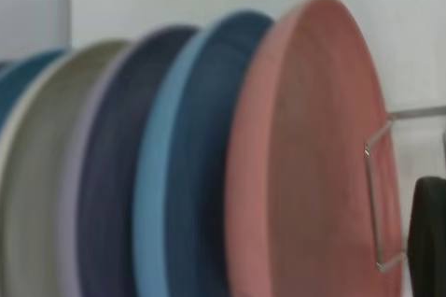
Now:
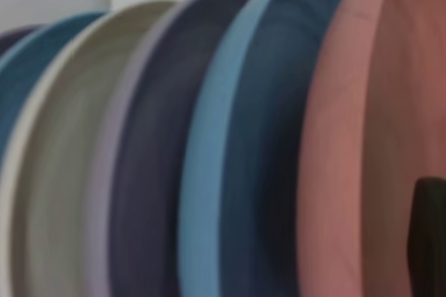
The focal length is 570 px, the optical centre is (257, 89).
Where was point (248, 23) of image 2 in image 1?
[186, 63]
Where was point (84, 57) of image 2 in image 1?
[50, 90]
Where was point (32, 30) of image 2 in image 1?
[2, 65]
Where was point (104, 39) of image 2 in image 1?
[68, 75]
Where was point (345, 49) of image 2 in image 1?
[257, 84]
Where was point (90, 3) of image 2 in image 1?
[51, 38]
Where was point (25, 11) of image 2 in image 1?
out of view
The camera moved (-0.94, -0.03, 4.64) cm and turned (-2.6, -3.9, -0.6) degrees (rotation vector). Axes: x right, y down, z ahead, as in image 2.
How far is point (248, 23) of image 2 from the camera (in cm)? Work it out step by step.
Same point in image 1: (186, 63)
Lens distortion: small
Without the rotation = (186, 63) rotated by (2.6, 3.9, 0.6) degrees = (225, 37)
Shift in x = 225 - 248 = -23 px
Pixels from centre = 225 - 257 = -32 px
Depth = (focal length · move right - pixels from centre · move ahead) / shift = (570 · (-0.94) - (-32) · 4.64) / (-23) = (-535.8 - (-148.48)) / (-23) = -387.32 / (-23) = 16.8 cm
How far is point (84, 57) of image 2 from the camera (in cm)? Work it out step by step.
Same point in image 1: (50, 90)
Lens distortion: small
Without the rotation = (50, 90) rotated by (2.6, 3.9, 0.6) degrees = (93, 62)
Shift in x = 93 - 84 = 9 px, too small to triangulate
Depth by eye ≈ 22.1 cm
